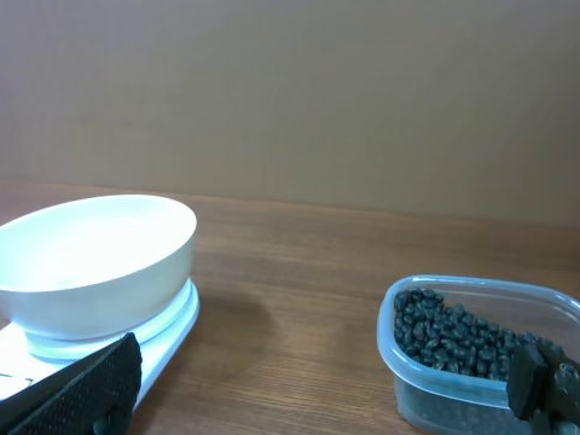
Pushing it away from the image centre, which direction does the white scale at pixel (17,357) go: left or right?
left

After a quarter turn to the left, which edge would the white scale at pixel (17,357) be closer to, the top or bottom?
bottom

If I add a logo on one half, which half makes it overlap the white bowl at pixel (79,270), left or right?
left

